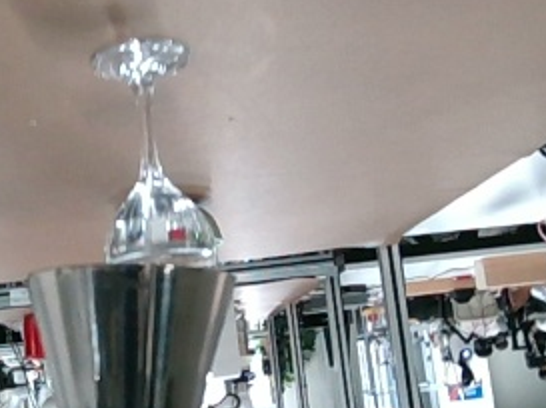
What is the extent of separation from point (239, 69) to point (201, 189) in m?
0.41

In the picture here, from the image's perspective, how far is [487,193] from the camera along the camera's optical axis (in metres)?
1.33

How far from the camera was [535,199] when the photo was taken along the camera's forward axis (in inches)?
57.20

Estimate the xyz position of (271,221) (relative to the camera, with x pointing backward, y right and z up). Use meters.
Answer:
(-1.302, -0.006, -0.030)

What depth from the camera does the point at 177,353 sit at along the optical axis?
130mm

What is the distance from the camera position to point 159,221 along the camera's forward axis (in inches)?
19.76

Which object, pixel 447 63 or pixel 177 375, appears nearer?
pixel 177 375

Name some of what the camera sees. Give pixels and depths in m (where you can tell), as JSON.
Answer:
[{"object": "glass", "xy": [151, 193]}, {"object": "jigger", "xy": [131, 367], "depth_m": 0.127}]

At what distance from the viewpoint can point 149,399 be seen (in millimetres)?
128

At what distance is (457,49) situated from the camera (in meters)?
0.62

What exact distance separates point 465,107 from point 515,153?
262 mm

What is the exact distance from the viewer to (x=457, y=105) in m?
0.77

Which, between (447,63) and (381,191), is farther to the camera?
(381,191)

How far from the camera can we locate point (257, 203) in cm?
112.4

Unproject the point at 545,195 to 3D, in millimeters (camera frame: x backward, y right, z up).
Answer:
(-1440, 476, 13)

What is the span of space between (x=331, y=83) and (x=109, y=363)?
1.795 feet

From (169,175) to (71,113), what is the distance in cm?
26.7

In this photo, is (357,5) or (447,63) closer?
(357,5)
